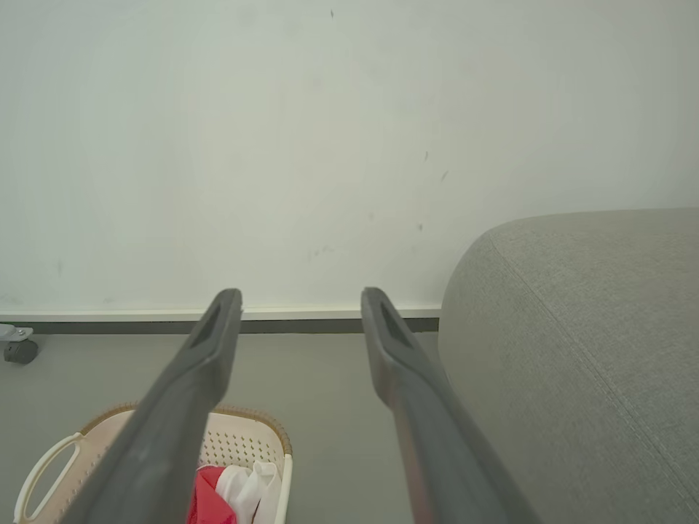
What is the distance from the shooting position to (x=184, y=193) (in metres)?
0.646

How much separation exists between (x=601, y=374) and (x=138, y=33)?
714 mm

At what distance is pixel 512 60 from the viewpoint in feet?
1.833

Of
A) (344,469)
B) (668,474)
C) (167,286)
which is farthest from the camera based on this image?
(167,286)

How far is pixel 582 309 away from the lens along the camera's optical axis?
1.110 feet

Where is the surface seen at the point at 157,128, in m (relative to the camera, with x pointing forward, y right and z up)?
(0.593, -0.325, 0.228)

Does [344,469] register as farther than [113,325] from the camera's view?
No

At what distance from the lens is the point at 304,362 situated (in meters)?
0.717

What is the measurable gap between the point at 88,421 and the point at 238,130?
1.935 feet

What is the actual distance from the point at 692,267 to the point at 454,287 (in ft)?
0.842

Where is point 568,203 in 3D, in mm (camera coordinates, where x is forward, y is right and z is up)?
(659, 376, 100)

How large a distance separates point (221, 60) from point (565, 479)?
0.660 meters

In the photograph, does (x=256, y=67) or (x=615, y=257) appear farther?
(x=256, y=67)

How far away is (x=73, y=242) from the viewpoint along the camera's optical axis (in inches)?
27.12

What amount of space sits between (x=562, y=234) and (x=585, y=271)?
8.4 cm

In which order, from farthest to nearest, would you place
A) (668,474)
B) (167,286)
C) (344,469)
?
1. (167,286)
2. (344,469)
3. (668,474)

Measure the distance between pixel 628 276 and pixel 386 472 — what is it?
405mm

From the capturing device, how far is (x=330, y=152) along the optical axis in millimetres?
617

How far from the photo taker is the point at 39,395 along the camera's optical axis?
63.7cm

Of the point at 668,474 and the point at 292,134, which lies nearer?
the point at 668,474

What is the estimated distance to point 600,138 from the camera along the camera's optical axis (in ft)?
2.005

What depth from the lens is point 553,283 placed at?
1.243ft

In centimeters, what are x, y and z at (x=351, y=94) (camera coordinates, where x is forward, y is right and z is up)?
(57.7, 0.2, 25.8)
